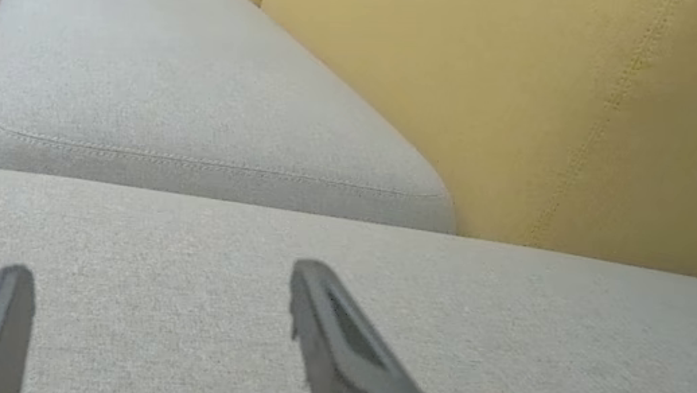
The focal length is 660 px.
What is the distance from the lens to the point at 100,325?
29.6 cm

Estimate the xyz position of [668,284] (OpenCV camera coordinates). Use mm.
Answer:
(262, 76, 644)

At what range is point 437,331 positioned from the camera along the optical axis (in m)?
0.40

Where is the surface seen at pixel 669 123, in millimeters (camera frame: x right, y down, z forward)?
(304, -70, 752)

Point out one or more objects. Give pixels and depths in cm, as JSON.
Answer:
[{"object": "sofa seat", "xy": [171, 105], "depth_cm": 68.3}]

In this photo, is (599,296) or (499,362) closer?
(499,362)

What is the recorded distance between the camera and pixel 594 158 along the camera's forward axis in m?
0.76

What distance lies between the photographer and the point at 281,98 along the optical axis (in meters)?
0.81

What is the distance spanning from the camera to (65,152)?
0.58 meters

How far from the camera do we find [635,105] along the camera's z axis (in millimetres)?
739

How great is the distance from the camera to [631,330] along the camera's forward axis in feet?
1.63

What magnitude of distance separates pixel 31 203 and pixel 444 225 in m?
0.52

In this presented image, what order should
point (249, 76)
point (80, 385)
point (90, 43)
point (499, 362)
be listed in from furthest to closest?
point (249, 76), point (90, 43), point (499, 362), point (80, 385)

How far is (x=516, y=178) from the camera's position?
2.653ft

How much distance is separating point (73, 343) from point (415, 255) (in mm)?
279

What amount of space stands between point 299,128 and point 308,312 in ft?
2.17

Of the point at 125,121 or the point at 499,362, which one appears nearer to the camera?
the point at 499,362

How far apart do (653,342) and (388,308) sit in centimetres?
19.4
